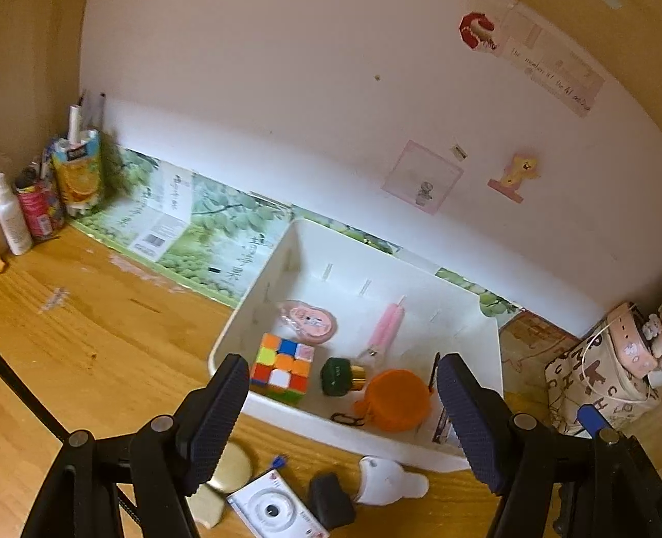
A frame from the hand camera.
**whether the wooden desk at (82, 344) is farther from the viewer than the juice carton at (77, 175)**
no

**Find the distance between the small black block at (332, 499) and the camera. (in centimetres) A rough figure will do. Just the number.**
25

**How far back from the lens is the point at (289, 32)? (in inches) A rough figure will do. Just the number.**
10

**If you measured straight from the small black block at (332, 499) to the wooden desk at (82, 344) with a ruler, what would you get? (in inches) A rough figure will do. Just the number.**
13

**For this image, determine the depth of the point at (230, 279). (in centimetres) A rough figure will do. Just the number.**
42

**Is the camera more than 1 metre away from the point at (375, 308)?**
no

